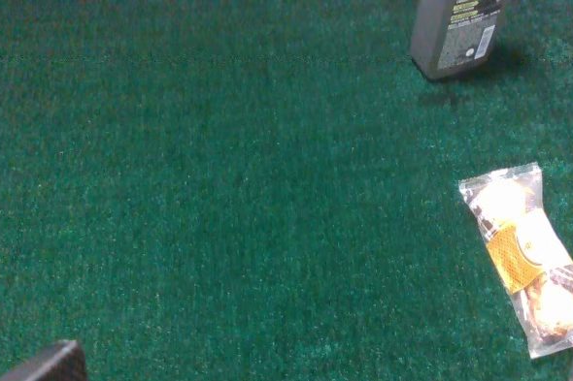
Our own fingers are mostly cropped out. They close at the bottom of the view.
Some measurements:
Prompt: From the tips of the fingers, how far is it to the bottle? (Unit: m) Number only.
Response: 0.422

